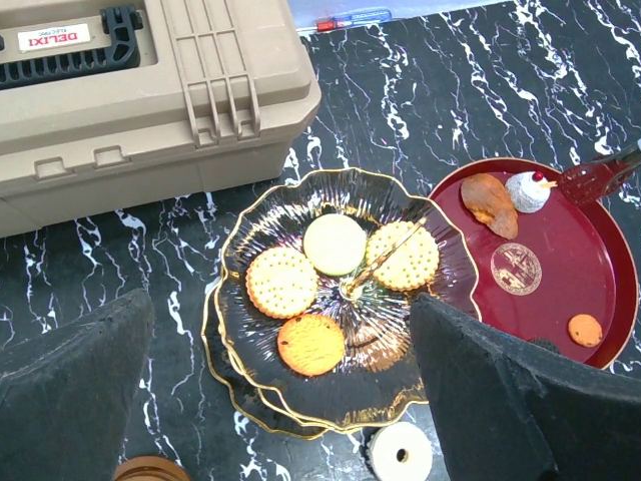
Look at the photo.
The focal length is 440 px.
- To centre the rough orange-brown pastry in a zoomed-in view, which direction should the image itself be dragged, left or right?
- Left
- Which direction, left or right, would you tug the ribbed tan plastic case at pixel x=70, y=130 to get it farther from the middle of the image?
- Left
